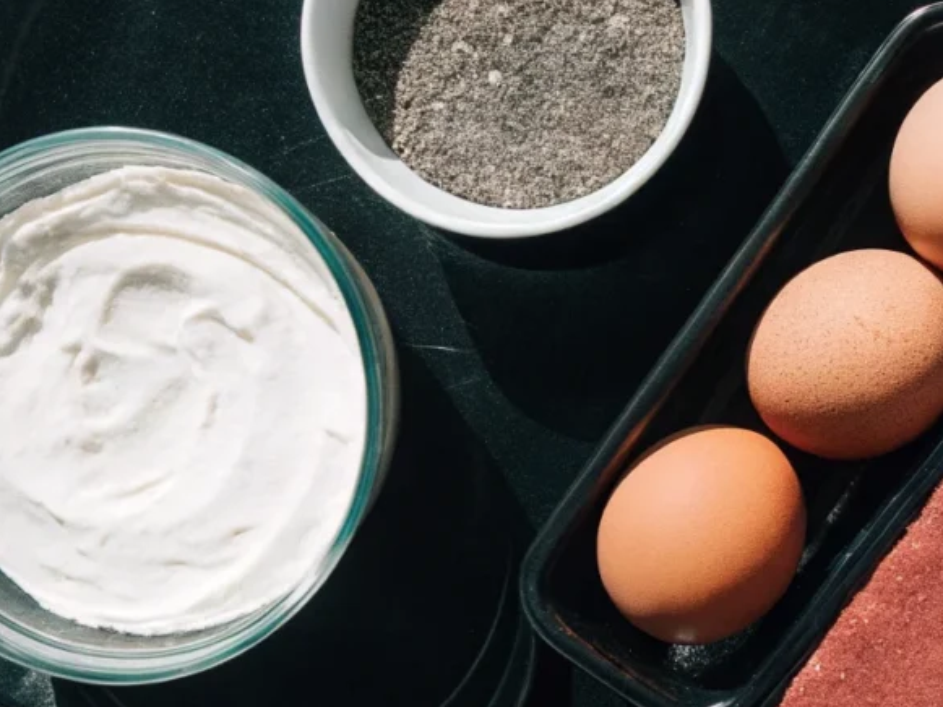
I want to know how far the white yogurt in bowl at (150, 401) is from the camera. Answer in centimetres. Roughly 51 centimetres.
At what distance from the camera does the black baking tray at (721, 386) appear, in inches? Roughly 21 inches.
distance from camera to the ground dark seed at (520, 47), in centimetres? Roughly 53 centimetres.
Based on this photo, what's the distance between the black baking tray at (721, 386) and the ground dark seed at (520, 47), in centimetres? Roughly 10 centimetres.
